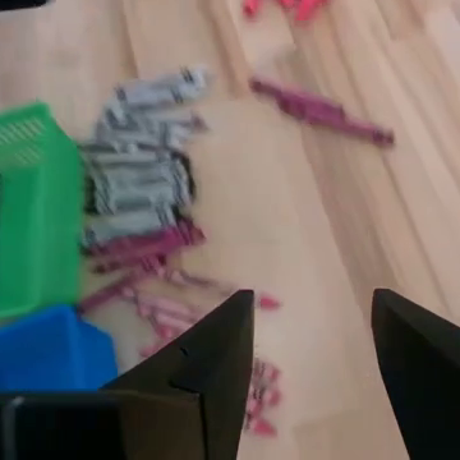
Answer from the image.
Which side should I shove the green basket near [13, 145] from, right or left, so it slides out of the frame across the more distant side edge?
=> left
If the camera panned right, would the green basket near [13, 145]'s distance from the centre of the view grow?
=> yes
If the image is split into two equal columns numbered 0 and 1 from the left, which holds the blue basket near [46, 353], column 1 or column 0?
=> column 0
